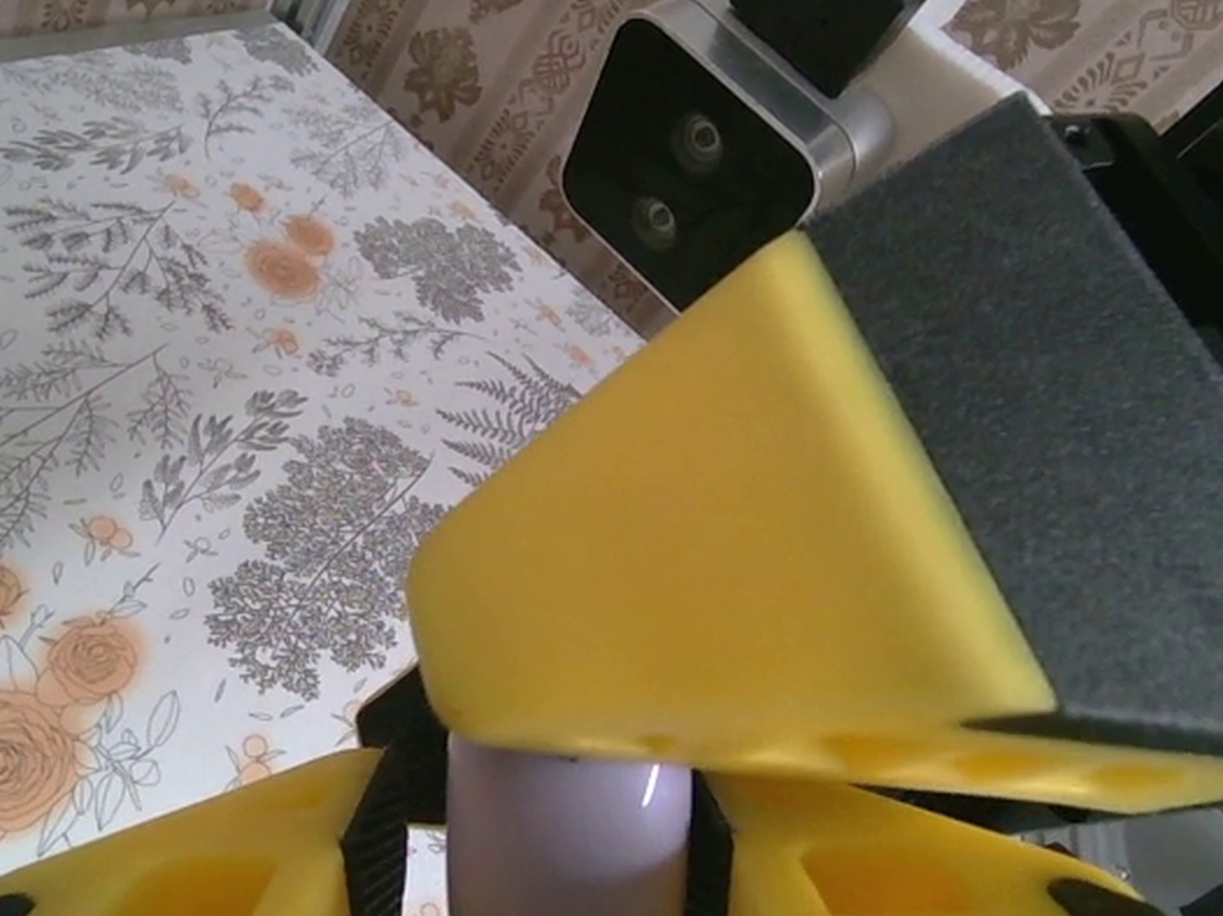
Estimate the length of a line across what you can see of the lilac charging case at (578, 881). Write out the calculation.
Real size: about 2.1 cm
Endpoints: (448, 873), (682, 889)
Apparent size = sqrt((682 - 448)^2 + (889 - 873)^2) = 235 px
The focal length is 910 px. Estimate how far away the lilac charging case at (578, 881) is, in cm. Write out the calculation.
Distance = focal length * real size / apparent size = 910 * 2.1 / 235 = 8.1 cm
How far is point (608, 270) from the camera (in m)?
0.708
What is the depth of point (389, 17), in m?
0.686
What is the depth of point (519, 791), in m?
0.075
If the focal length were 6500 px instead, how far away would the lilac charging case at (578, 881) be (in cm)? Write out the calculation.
Distance = focal length * real size / apparent size = 6500 * 2.1 / 235 = 58.1 cm
